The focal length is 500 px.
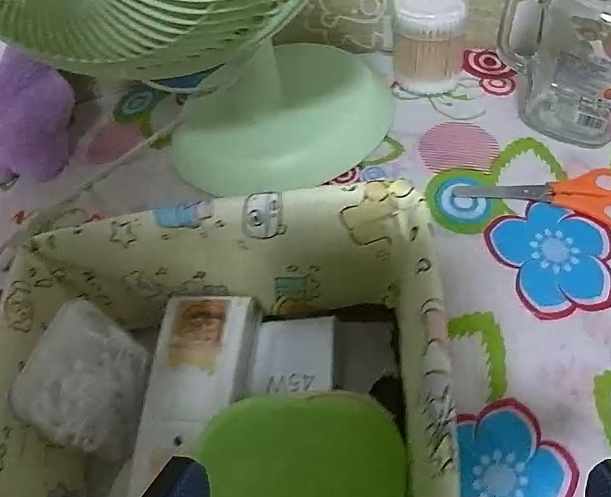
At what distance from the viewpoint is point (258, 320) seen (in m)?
0.241

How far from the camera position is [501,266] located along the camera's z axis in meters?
0.276

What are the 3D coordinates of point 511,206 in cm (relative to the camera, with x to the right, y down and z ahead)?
(13.2, -3.0, 30.2)

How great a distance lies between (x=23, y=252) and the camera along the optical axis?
22.1 cm

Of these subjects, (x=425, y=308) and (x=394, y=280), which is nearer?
(x=425, y=308)

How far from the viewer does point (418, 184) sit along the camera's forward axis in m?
0.324

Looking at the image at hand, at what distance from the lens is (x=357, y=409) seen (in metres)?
0.195

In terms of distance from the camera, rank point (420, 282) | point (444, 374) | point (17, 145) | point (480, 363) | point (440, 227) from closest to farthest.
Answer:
1. point (444, 374)
2. point (420, 282)
3. point (480, 363)
4. point (440, 227)
5. point (17, 145)

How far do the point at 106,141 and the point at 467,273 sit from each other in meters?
0.332

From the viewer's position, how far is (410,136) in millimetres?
353

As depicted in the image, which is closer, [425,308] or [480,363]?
[425,308]

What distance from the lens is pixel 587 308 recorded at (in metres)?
0.250

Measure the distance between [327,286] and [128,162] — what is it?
0.800 feet

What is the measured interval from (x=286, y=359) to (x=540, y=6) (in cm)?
28.1

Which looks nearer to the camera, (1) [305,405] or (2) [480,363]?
(1) [305,405]

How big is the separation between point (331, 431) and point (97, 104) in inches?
16.56

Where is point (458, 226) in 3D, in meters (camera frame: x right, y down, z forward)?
(0.094, -0.015, 0.299)

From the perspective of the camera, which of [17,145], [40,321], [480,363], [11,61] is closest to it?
[40,321]

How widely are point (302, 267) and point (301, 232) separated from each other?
2.3cm

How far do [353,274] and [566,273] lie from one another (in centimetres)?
13.7

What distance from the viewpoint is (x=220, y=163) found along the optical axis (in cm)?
34.9

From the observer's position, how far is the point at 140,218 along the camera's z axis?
0.212 meters

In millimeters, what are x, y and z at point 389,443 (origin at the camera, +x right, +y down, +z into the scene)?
(34, 80, 192)
